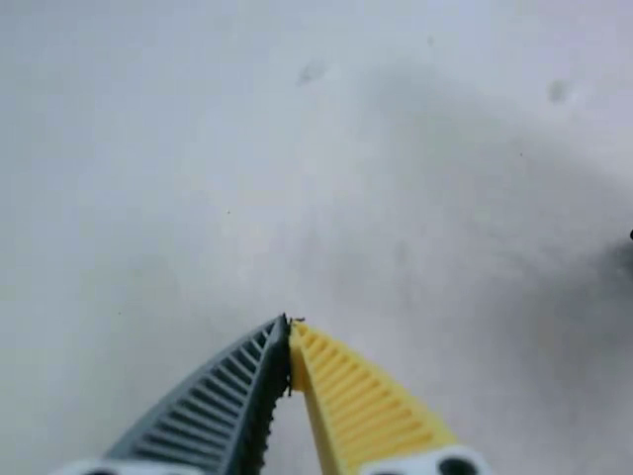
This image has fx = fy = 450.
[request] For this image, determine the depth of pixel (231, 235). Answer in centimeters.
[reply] 21.7
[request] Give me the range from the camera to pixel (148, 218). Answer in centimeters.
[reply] 22.9
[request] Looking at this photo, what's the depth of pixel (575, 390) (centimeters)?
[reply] 16.0
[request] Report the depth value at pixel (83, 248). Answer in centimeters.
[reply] 22.5
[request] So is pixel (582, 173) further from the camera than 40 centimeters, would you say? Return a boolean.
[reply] False
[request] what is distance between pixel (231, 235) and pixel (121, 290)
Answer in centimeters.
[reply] 5.7
